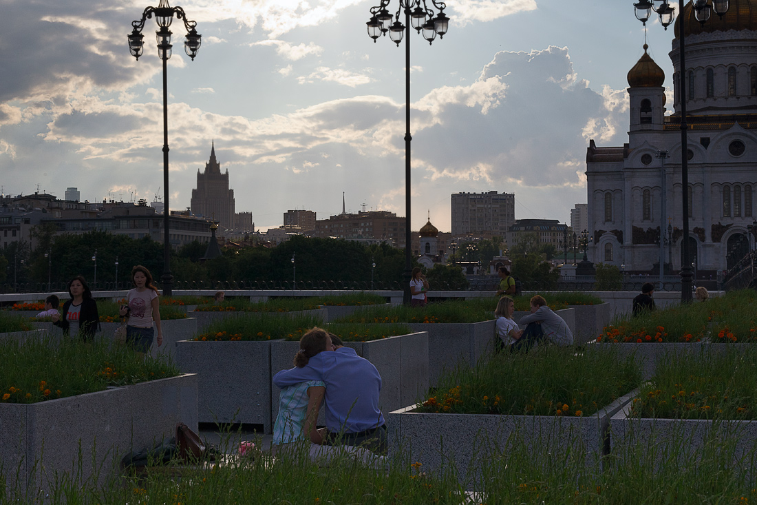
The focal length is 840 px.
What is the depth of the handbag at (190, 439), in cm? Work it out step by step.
Opposite edges: (185, 424), (185, 460)
True span: about 27.2 cm
Span in the image = 460 - 424 = 36 px
Distance from the camera = focal length * true span / span in the image = 840 * 27.2 / 36 = 634.7 cm
